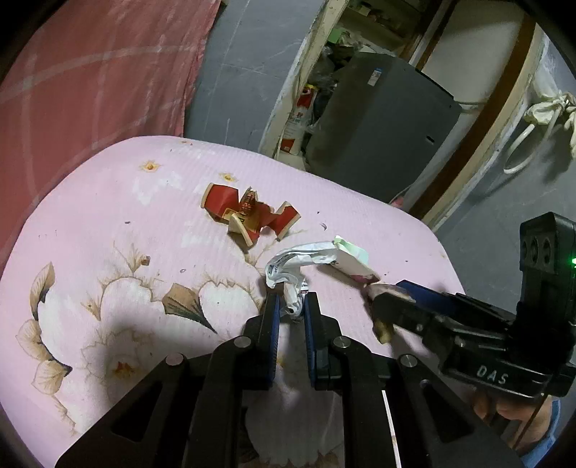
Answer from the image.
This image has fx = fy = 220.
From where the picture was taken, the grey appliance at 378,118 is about 80.4cm away.
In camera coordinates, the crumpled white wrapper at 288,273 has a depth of 12.5cm.
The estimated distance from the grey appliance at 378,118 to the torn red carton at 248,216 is 93.9cm.
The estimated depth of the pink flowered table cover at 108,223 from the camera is 10.3cm.
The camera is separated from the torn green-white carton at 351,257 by 14.5cm.
